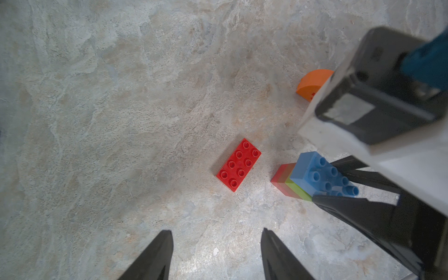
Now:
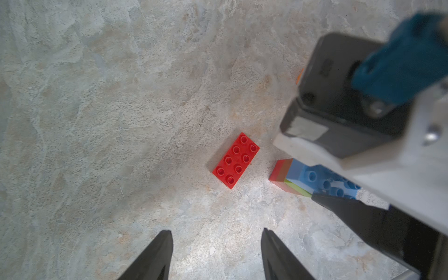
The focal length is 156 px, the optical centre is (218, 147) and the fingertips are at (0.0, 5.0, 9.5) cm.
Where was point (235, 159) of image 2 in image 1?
[238, 163]
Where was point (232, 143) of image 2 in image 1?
[235, 148]
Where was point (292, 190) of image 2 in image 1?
[293, 193]
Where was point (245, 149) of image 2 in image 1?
[247, 154]
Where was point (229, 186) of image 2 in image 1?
[232, 189]
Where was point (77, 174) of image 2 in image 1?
[89, 176]
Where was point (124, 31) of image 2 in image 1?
[135, 45]
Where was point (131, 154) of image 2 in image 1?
[140, 158]
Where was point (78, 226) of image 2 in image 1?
[89, 225]
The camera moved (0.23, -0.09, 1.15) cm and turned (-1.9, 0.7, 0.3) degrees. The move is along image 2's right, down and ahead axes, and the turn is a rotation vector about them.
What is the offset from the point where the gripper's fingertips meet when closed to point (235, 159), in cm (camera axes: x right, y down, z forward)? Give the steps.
In image 1: (238, 163)
Lens distortion: small
Without the rotation = (238, 163) rotated by (1.9, -0.7, -0.3) degrees = (236, 158)
Shift in x = 236 - 235 = 1 px, too small to triangulate
Estimated depth ≈ 19.5 cm
Right of the camera = (x - centre x) * depth / focal length = (235 - 218) * 19.5 / 156 = 2.1 cm
Down from the camera = (y - centre y) * depth / focal length = (159 - 147) * 19.5 / 156 = 1.5 cm
From the fingertips = (right, down, depth) - fingertips = (2.1, 1.5, 19.5) - (0.0, 5.0, 9.5) = (2.1, -3.5, 10.0) cm
Is that point where the fingertips would close? no
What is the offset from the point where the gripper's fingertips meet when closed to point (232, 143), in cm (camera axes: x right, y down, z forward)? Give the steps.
In image 1: (235, 148)
Lens distortion: small
Without the rotation = (235, 148) rotated by (1.9, -0.7, -0.3) degrees = (233, 143)
Shift in x = 233 - 232 = 1 px, too small to triangulate
Estimated depth ≈ 21.5 cm
Right of the camera ≈ 2.0 cm
Down from the camera ≈ -0.4 cm
From the fingertips = (right, down, depth) - fingertips = (2.0, -0.4, 21.5) - (0.0, 5.0, 9.5) = (2.0, -5.4, 12.0) cm
Is that point where the fingertips would close? no
